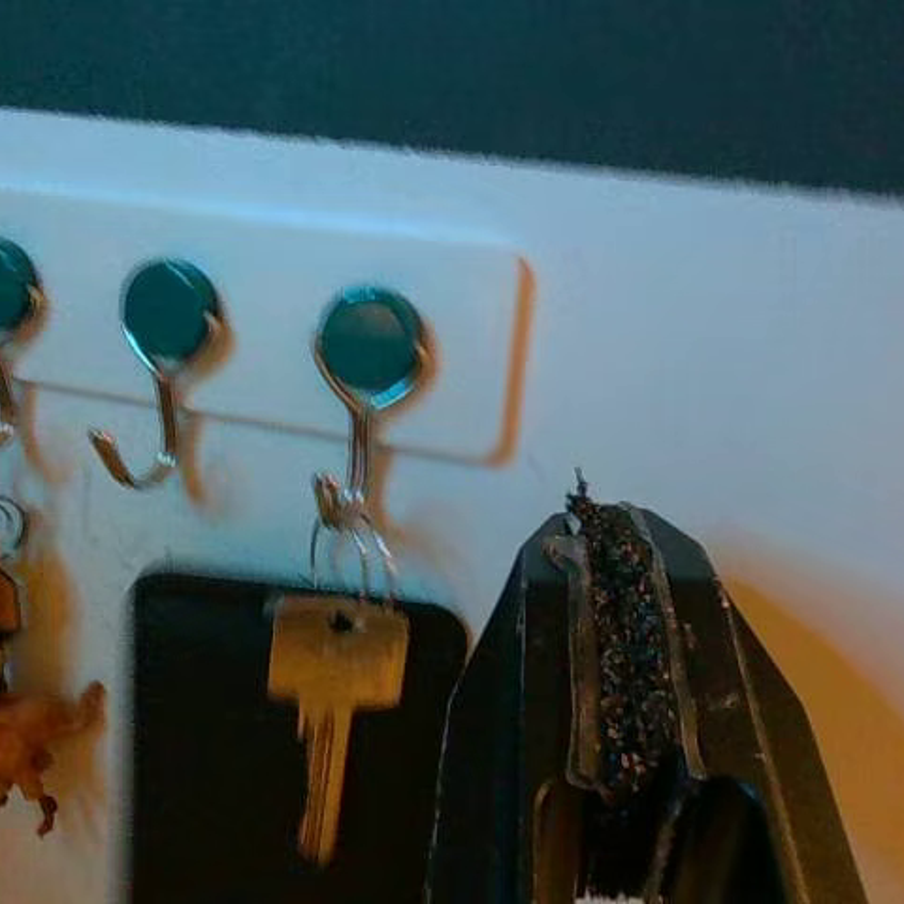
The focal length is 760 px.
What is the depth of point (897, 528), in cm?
12.3
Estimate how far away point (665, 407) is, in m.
0.130
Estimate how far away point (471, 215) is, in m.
0.136
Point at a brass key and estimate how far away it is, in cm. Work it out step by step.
Position in the image: (332, 697)
Edges: (328, 863), (342, 596)
Span in the image = sqrt((342 - 328)**2 + (863 - 596)**2) = 267 px
Physical span ~ 5.0 cm
Depth = focal length * physical span / span in the image = 760 * 5.0 / 267 = 14.2 cm
